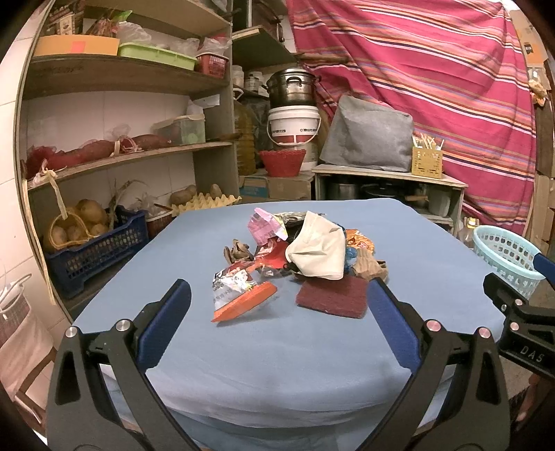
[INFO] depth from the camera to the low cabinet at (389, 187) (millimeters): 986
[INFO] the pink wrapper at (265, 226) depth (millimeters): 313
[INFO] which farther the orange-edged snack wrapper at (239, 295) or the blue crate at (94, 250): blue crate
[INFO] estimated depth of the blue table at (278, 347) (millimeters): 198
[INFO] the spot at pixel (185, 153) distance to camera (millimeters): 987
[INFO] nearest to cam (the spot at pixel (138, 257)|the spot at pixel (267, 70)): spot at pixel (138, 257)
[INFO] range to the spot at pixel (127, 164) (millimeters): 677
